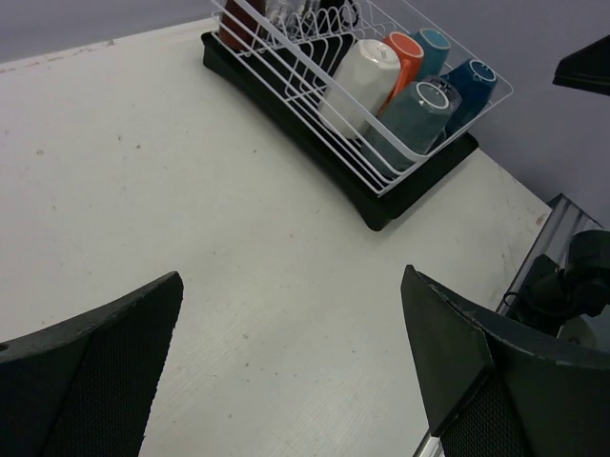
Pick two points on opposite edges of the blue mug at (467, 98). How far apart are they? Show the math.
Actual span ≈ 7.6 cm
Opposite edges: (449, 72), (478, 113)
Apparent span = √((478 − 449)² + (113 − 72)²) = 50 px
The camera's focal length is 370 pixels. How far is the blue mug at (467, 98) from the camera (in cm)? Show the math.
Depth = focal length × actual span ÷ apparent span = 370 × 7.6 ÷ 50 = 56.2 cm
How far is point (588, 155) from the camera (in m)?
0.665
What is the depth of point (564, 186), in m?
0.717
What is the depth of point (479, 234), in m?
0.604
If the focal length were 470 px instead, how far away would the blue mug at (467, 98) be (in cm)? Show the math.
Depth = focal length × actual span ÷ apparent span = 470 × 7.6 ÷ 50 = 71.4 cm
